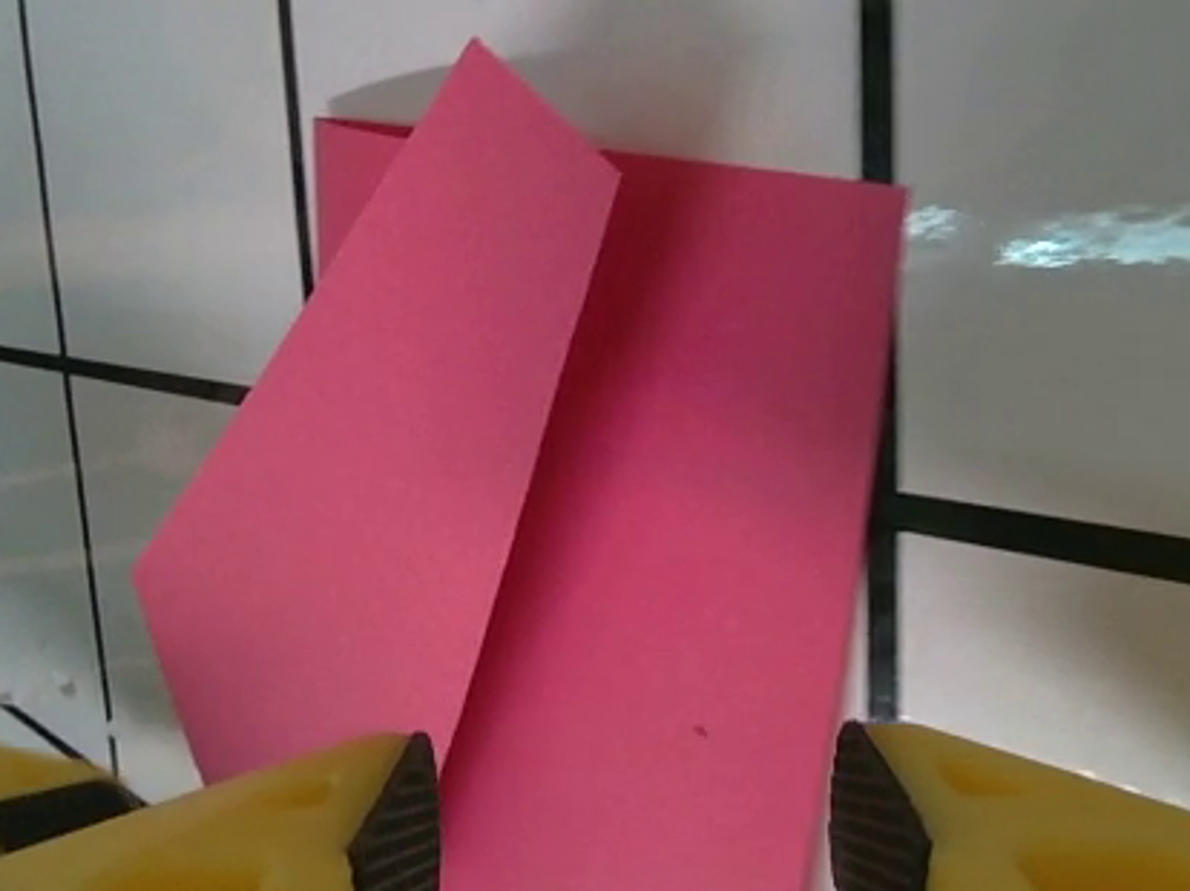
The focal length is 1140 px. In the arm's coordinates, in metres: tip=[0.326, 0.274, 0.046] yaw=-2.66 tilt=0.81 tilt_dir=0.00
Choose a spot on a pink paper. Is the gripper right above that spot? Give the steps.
Pink paper: at (320, 573)
Spot straight below the gripper: (861, 665)
Gap right in the image ≈ -0.059 m
Gap up in the image ≈ 0.005 m
Image right, in the arm's axes = (cos(yaw), sin(yaw)) = (cos(-2.66), sin(-2.66)) = (-0.886, -0.463)
Image up, in the arm's axes = (-sin(yaw), cos(yaw)) = (0.463, -0.886)
Move = gap right × image right + gap up × image up = -0.059 × (-0.886, -0.463) + 0.005 × (0.463, -0.886) = (0.055, 0.023) m
New position = tip + move = (0.326, 0.274) + (0.055, 0.023) = (0.381, 0.297) m
Length of the move = √(0.055² + 0.023²) = 0.060 m
Lined up (within 0.02 m)? 0.060 ≥ 0.02, so no
